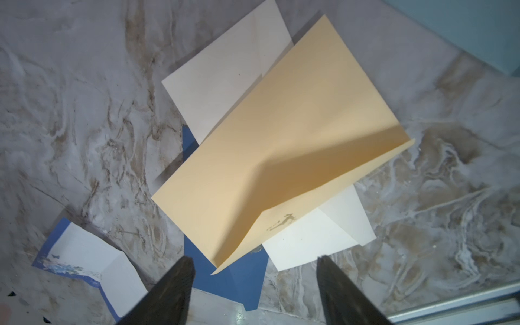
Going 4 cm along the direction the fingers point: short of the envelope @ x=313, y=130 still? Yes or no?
yes
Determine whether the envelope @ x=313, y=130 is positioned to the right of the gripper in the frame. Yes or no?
yes
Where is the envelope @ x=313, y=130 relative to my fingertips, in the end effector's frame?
4.5 cm to the right, 4.3 cm up, 7.9 cm forward
